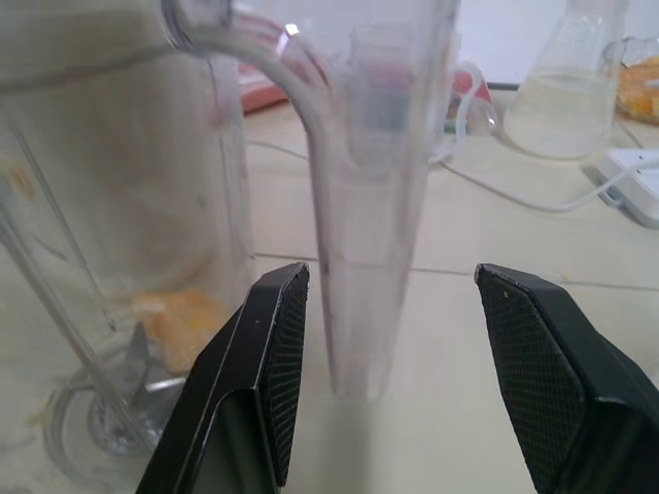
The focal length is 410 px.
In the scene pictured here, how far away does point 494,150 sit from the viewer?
1.293 ft

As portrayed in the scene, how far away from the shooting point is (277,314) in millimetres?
72

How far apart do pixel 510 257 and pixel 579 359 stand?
23.1 centimetres

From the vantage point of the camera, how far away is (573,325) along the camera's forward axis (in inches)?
2.65

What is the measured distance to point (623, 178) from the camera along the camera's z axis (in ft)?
1.058

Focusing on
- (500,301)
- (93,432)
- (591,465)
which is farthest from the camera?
(93,432)

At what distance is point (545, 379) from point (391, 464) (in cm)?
12.3

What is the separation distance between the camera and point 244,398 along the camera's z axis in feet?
0.195

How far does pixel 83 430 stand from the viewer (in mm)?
170

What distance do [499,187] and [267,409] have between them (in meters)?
0.333

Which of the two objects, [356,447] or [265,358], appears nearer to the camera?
[265,358]

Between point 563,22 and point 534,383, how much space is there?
0.418 m

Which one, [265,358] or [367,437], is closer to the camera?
[265,358]

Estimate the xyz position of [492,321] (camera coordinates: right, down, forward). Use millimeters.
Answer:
(39, 17, 92)

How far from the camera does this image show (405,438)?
176mm

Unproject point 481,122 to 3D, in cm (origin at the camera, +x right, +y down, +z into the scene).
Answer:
(17.1, -13.5, 43.6)

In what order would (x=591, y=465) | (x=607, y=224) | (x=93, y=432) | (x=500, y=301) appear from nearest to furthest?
(x=591, y=465) < (x=500, y=301) < (x=93, y=432) < (x=607, y=224)

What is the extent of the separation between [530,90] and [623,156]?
0.119m

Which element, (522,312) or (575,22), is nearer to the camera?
(522,312)

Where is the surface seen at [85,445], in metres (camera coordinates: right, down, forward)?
(-0.099, 0.083, 0.167)

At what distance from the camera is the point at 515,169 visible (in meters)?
0.368

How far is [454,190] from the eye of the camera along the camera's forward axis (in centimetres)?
33.7

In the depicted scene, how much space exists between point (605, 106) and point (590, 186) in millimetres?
125
